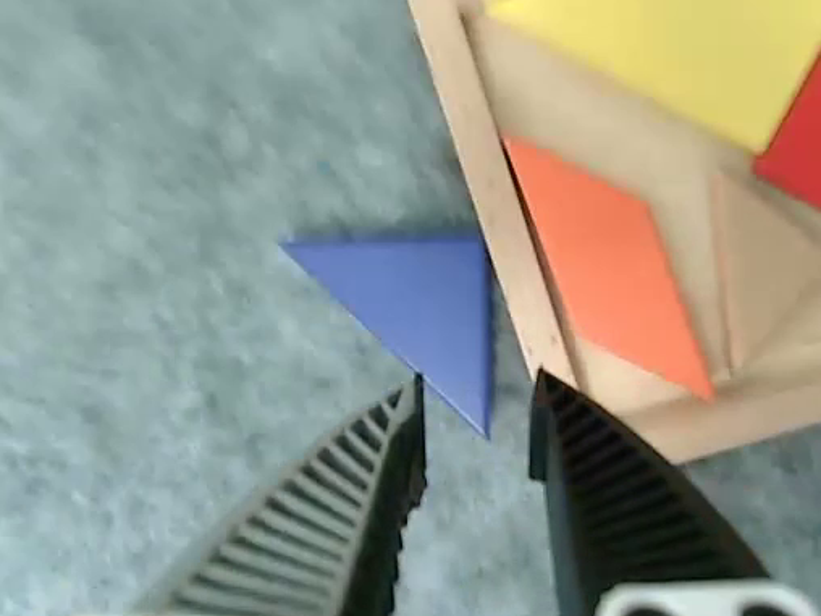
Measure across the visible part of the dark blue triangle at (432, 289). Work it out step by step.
Physical span ≈ 3.6 cm
Endpoints: (382, 343), (482, 236)
Span in pixels = sqrt((482 - 382)^2 + (343 - 236)^2) = 146 px
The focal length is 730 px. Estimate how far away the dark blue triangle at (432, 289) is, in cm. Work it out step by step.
Distance from the camera = focal length * physical span / span in pixels = 730 * 3.6 / 146 = 18.0 cm
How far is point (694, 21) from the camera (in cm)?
15.4
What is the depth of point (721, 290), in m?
0.17
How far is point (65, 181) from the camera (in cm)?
17.8
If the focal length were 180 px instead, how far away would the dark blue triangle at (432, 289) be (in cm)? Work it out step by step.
Distance from the camera = focal length * physical span / span in pixels = 180 * 3.6 / 146 = 4.4 cm
